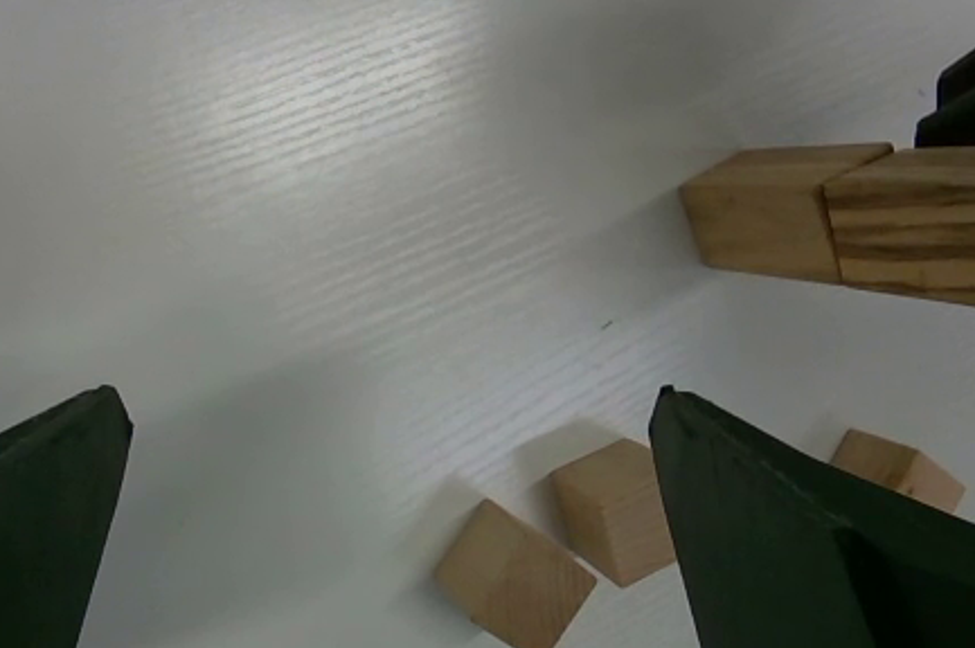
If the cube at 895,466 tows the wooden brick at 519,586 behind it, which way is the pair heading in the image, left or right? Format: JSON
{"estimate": "right"}

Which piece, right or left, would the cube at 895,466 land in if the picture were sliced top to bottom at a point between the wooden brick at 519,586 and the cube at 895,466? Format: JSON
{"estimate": "right"}

